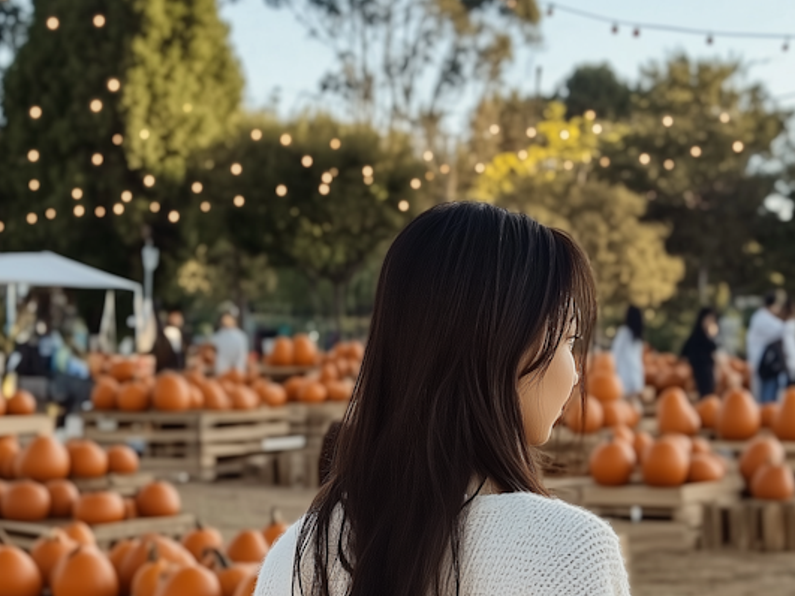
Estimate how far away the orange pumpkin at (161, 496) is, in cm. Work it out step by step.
Edges: (135, 499), (181, 499)
Actual size ≈ 25.6 cm
Size in the image = 181 - 135 = 46 px
Focal length ≈ 1360 px
Depth = focal length × actual size / size in the image = 1360 × 25.6 / 46 = 756.9 cm
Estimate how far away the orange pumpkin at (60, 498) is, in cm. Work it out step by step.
Edges: (62, 479), (62, 518)
Actual size ≈ 22.1 cm
Size in the image = 518 - 479 = 39 px
Depth = focal length × actual size / size in the image = 1360 × 22.1 / 39 = 770.7 cm
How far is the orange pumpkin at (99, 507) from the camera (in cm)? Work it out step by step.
Edges: (74, 511), (125, 504)
Actual size ≈ 27.6 cm
Size in the image = √((125 - 74)² + (511 - 504)²) = 51 px
Depth = focal length × actual size / size in the image = 1360 × 27.6 / 51 = 736.0 cm
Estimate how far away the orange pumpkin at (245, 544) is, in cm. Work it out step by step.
Edges: (227, 549), (268, 549)
Actual size ≈ 17.2 cm
Size in the image = 268 - 227 = 41 px
Depth = focal length × actual size / size in the image = 1360 × 17.2 / 41 = 570.5 cm
